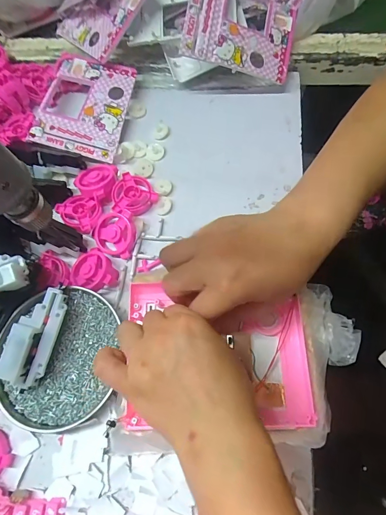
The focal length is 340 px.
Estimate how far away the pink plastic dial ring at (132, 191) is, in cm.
40.6
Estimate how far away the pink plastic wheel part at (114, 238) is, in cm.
39.0
